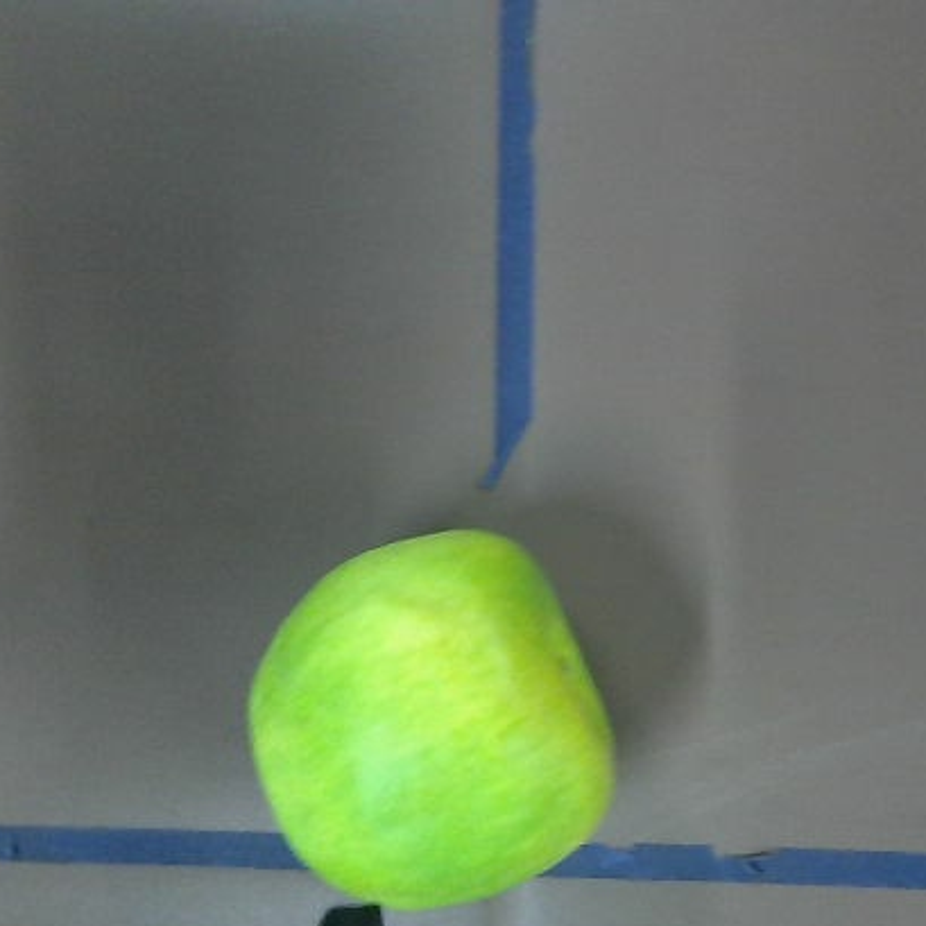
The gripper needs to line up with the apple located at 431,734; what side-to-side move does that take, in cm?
left by 5.2

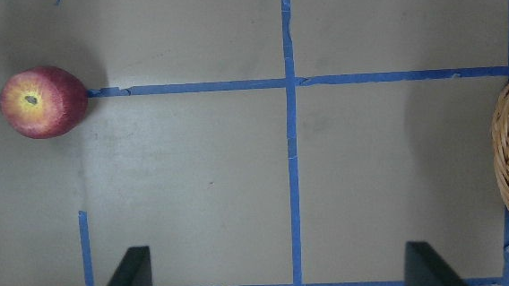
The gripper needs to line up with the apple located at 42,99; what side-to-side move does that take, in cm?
left by 20.8

